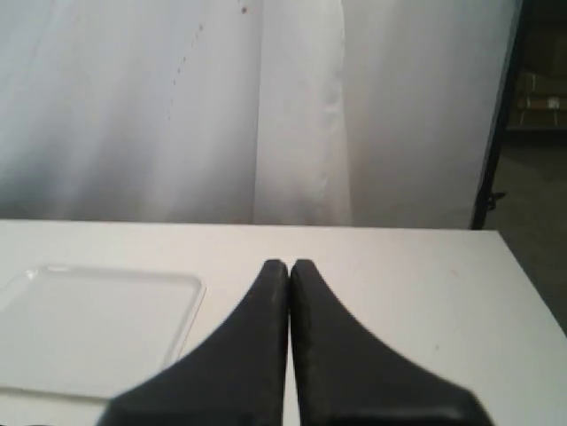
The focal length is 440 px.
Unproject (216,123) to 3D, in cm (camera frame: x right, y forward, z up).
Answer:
(-11.7, 77.0, 12.5)

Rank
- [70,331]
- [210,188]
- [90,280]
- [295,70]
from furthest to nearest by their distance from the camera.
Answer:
[210,188] > [295,70] > [90,280] > [70,331]

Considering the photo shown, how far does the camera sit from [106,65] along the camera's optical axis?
73.6cm

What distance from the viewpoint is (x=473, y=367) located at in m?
0.464

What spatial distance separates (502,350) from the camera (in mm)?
485

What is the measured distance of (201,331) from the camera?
0.510 m

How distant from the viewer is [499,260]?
2.054 feet

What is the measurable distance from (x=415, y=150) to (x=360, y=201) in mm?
144

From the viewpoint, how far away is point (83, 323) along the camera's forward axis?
0.522 metres

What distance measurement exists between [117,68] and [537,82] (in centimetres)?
256.7

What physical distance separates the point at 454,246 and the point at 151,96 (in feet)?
1.812

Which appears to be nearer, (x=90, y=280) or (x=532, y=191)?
(x=90, y=280)

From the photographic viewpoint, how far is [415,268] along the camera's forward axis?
2.008ft

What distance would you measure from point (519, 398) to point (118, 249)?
54.1 centimetres

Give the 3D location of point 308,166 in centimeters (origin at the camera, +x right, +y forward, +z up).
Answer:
(4.5, 75.9, 5.0)

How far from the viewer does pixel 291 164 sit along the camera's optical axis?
0.759 m

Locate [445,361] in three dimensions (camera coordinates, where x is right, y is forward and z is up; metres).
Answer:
(0.174, 0.471, -0.178)

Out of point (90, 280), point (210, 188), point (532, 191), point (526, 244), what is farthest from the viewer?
point (532, 191)

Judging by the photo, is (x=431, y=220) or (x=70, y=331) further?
(x=431, y=220)

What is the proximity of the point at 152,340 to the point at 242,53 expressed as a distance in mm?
455

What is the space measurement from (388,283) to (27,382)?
430 millimetres

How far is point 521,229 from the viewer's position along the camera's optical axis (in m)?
1.956

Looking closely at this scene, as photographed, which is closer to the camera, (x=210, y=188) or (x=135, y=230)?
(x=135, y=230)
